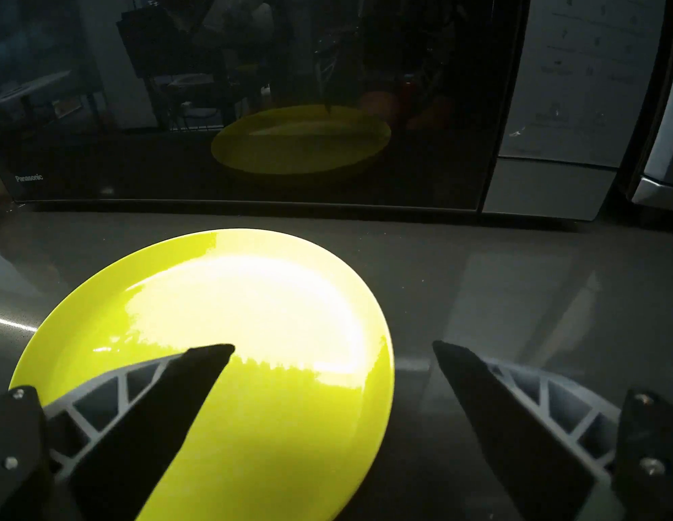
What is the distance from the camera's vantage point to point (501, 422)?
0.076 meters

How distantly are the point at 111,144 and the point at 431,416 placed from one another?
0.884 ft

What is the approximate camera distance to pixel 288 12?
0.157 meters

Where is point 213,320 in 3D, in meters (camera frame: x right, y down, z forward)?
(-0.069, 0.033, 0.180)

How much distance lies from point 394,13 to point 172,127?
153 mm

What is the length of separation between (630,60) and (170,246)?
0.973 feet

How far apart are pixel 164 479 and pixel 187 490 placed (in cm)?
1.2

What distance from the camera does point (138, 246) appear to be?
23.2cm

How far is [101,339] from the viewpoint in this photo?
0.170 meters

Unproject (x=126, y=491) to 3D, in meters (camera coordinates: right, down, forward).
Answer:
(-0.047, 0.052, 0.062)

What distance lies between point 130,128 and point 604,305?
329mm

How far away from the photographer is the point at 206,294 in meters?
0.194

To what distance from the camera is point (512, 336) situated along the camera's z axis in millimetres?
167

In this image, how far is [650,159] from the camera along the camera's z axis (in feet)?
0.609

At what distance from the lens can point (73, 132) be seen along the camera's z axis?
0.707 ft

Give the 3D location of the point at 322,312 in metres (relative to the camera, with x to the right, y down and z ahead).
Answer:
(-0.008, 0.028, 0.178)

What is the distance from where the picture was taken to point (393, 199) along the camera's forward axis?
0.745ft

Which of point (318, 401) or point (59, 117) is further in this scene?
point (59, 117)

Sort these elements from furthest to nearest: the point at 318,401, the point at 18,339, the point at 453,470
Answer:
1. the point at 18,339
2. the point at 318,401
3. the point at 453,470

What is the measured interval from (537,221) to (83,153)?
353mm

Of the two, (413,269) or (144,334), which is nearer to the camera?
(144,334)

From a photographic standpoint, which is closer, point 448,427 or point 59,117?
point 448,427

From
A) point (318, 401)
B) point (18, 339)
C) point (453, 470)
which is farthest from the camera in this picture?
point (18, 339)
